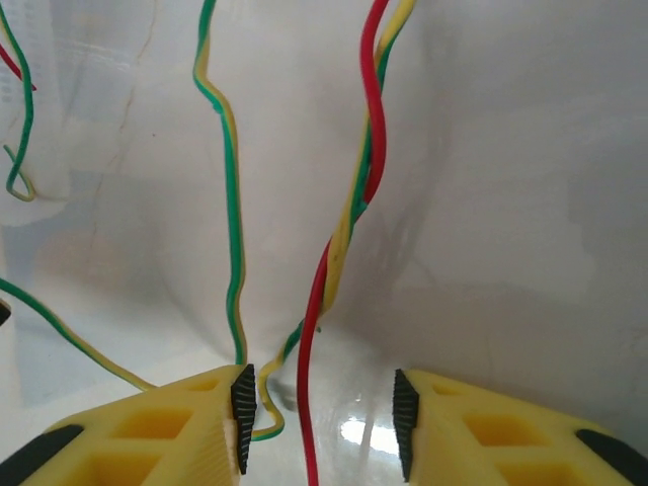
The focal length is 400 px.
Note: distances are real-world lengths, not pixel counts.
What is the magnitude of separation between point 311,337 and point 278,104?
0.06 metres

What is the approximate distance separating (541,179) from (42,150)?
0.790ft

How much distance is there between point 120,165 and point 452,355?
5.80 inches

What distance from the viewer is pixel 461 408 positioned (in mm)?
71

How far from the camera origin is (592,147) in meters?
0.07

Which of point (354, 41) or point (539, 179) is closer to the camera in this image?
point (539, 179)

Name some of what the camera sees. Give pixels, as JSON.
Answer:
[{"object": "yellow-green wire", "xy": [235, 203]}, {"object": "red wire", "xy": [303, 389]}]

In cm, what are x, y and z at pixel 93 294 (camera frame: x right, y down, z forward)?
(-11.0, 2.5, 19.0)

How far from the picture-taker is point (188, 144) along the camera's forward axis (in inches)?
5.29

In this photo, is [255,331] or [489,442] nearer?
[489,442]

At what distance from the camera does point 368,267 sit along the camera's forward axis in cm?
9.6

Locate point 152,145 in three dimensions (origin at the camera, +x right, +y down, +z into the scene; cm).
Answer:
(-6.3, -3.7, 14.8)

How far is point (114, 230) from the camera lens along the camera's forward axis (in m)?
0.17

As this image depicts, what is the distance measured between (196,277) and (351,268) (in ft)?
0.21

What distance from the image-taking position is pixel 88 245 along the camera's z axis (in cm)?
18.9

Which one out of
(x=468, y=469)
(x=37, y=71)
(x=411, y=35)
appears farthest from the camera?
(x=37, y=71)

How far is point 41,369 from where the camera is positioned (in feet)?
0.81

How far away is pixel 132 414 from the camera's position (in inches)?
2.68
